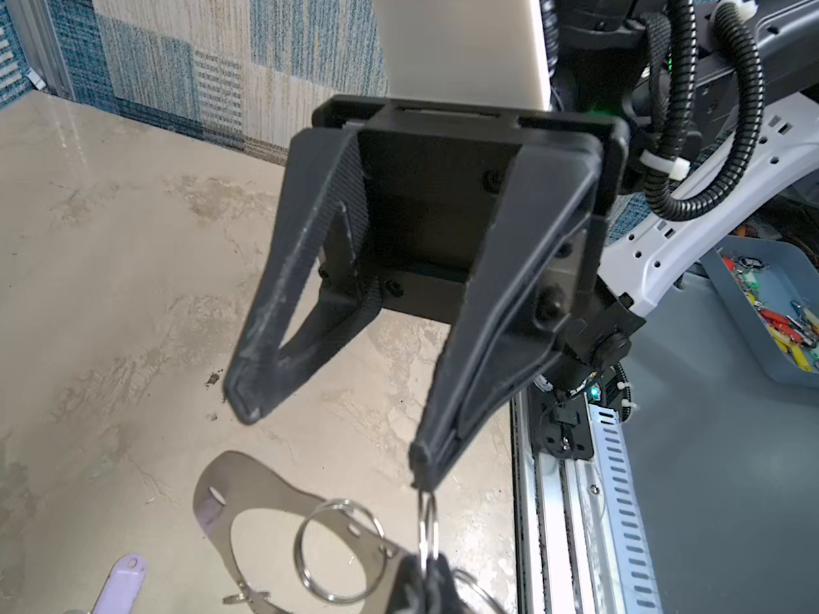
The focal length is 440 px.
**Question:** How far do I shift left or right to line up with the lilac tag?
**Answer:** Something like 21.3 cm to the left.

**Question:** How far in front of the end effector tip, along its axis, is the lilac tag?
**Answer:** That'd be 13.3 cm.

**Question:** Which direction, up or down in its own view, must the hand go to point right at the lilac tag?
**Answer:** Shift down, then it points at the lilac tag.

